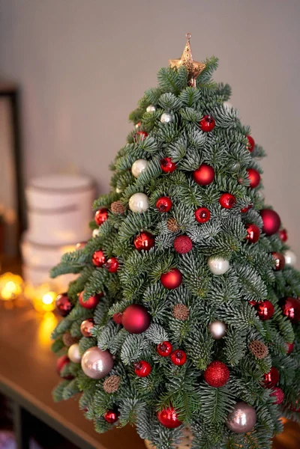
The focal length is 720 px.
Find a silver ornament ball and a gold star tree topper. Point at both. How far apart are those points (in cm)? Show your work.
Silver ornament ball: pixel (97, 363), depth ≈ 91.6 cm
Gold star tree topper: pixel (188, 63), depth ≈ 92.3 cm
Difference in the image plane ≈ 40.3 cm
Depth difference = 92.3 - 91.6 = 0.7 cm
Straight-line distance = √(difference in the image plane² + depth difference²) = √(40.3² + 0.7²) = 40.3 cm
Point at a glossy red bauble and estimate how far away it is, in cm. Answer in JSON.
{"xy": [136, 319], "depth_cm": 88.6}
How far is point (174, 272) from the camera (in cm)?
88.2
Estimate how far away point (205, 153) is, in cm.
88.7
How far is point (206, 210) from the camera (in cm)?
87.4
